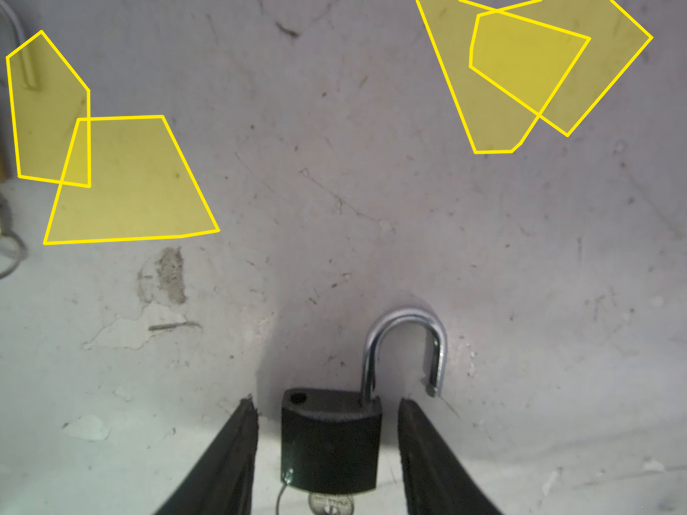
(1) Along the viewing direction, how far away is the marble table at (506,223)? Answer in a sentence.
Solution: The depth is 0.086 metres.
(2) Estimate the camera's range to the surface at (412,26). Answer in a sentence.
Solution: I'd estimate 0.075 metres.
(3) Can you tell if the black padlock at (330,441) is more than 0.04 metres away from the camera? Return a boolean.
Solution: True
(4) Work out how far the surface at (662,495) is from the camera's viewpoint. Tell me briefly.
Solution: Roughly 0.107 metres from the viewpoint.
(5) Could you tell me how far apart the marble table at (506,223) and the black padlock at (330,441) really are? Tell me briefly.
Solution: About 0.081 metres.
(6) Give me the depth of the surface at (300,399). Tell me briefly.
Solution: 0.098 metres from the camera.
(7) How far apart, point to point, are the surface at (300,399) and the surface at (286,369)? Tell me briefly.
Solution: Around 0.010 metres, point to point.
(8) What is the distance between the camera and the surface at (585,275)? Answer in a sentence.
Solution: It's about 0.090 metres away.
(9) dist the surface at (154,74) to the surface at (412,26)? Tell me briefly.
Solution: 0.072 metres or so.
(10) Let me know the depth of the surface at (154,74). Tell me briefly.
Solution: Estimated at 0.078 metres.
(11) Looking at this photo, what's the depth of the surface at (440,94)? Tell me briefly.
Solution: Estimated at 0.079 metres.
